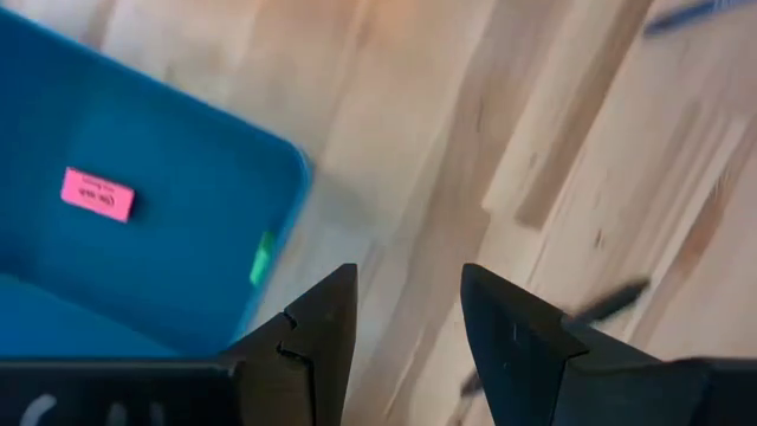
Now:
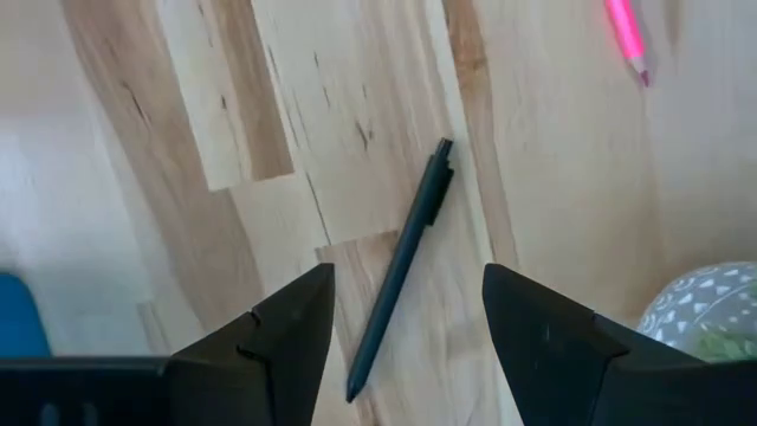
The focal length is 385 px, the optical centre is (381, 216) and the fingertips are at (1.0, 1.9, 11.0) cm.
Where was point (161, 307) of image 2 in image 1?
[388, 254]
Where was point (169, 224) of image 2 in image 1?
[438, 206]
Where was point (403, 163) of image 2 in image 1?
[608, 273]
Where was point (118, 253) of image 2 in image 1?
[389, 201]
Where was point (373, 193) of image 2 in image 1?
[576, 276]
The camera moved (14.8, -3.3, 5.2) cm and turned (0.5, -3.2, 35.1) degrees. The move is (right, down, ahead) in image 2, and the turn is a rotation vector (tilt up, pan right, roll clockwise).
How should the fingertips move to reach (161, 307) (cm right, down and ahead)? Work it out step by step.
Same point in image 1: (388, 254)
Lens distortion: small
Without the rotation = (388, 254) rotated by (-0.5, 3.2, -35.1) degrees = (430, 240)
Parallax in x = 430 - 161 = 269 px
Pixels from centre = 430 - 381 = 49 px
Depth = (focal length * move right - pixels from centre * move ahead) / parallax = (385 * 14.8 - 49 * 5.2) / 269 = (5698 - 254.8) / 269 = 5443.2 / 269 = 20.2 cm
Right of the camera ≈ -11.7 cm
Down from the camera ≈ 4.8 cm
Offset = (right, down, depth) - fingertips = (-11.7, 4.8, 20.2) - (1.0, 1.9, 11.0) = (-12.7, 2.9, 9.2) cm
Between the fingers? no
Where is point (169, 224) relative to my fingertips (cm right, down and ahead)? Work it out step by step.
Same point in image 1: (438, 206)
Lens distortion: small
Without the rotation = (438, 206) rotated by (-0.5, 3.2, -35.1) degrees = (443, 171)
Parallax in x = 443 - 169 = 274 px
Pixels from centre = 443 - 381 = 62 px
Depth = (focal length * move right - pixels from centre * move ahead) / parallax = (385 * 14.8 - 62 * 5.2) / 274 = (5698 - 322.4) / 274 = 5375.6 / 274 = 19.6 cm
Right of the camera = (x - centre x) * depth / focal length = (169 - 381) * 19.6 / 385 = -10.8 cm
Down from the camera = (y - centre y) * depth / focal length = (224 - 216) * 19.6 / 385 = 0.4 cm
Offset = (right, down, depth) - fingertips = (-10.8, 0.4, 19.6) - (1.0, 1.9, 11.0) = (-11.8, -1.5, 8.6) cm
Between the fingers? no
